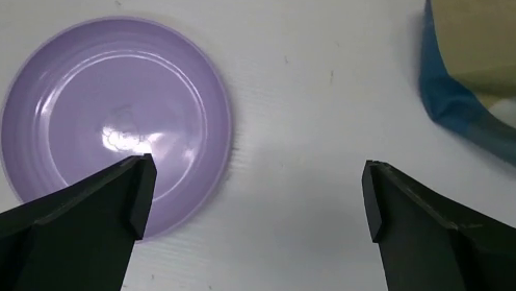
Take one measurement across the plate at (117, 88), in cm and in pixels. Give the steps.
Actual size ≈ 19.9 cm
Edges: (9, 89), (229, 152)
Size in the image = sqrt((229 - 9)^2 + (152 - 89)^2) = 229 px
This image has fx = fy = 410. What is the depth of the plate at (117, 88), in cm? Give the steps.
Depth = focal length * actual size / size in the image = 410 * 19.9 / 229 = 35.6 cm
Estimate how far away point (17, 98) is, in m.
0.355
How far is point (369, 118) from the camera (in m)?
0.380
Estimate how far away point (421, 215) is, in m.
0.098
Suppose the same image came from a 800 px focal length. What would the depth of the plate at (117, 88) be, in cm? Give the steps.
Depth = focal length * actual size / size in the image = 800 * 19.9 / 229 = 69.5 cm
